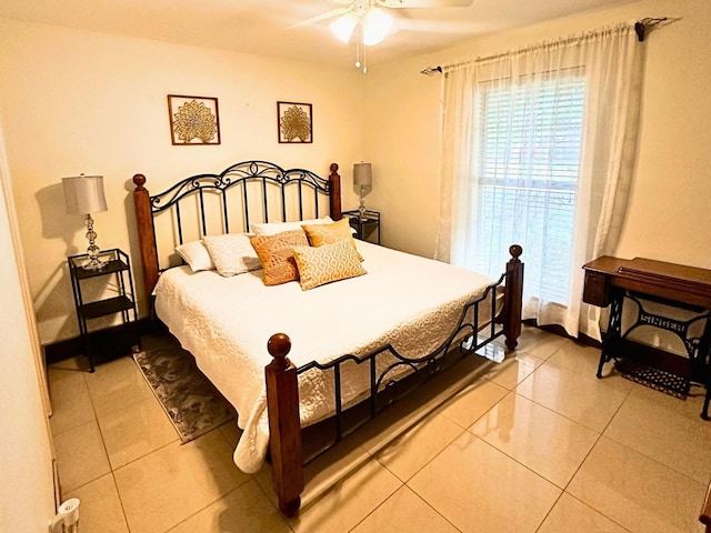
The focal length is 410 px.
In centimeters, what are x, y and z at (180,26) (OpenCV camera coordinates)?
(-120, -165, 278)

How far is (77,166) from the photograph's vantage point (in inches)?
114

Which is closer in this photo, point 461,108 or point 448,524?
point 448,524

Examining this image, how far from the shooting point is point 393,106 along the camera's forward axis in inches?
164

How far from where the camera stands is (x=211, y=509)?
5.95 ft

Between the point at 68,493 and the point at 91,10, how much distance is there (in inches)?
106

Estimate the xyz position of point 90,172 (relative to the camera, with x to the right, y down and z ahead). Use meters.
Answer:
(-1.94, -0.69, 2.97)

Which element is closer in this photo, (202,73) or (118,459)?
(118,459)

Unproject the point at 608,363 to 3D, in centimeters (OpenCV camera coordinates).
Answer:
(182, 70, 293)

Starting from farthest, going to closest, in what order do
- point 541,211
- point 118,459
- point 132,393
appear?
point 541,211
point 132,393
point 118,459

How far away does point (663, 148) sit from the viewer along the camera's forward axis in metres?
2.58

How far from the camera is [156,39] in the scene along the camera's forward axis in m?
3.05

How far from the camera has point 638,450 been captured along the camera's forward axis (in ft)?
6.95

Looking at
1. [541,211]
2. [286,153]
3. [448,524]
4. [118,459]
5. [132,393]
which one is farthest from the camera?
[286,153]

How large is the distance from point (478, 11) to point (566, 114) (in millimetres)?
966

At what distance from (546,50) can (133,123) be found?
10.2 feet

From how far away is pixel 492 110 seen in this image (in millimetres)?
3359

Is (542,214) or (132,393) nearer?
(132,393)

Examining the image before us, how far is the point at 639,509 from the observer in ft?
5.85

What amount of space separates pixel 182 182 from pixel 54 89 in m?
1.00

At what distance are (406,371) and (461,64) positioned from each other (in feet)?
8.68

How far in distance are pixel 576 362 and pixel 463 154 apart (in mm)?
1915

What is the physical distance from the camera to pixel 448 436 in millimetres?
2246
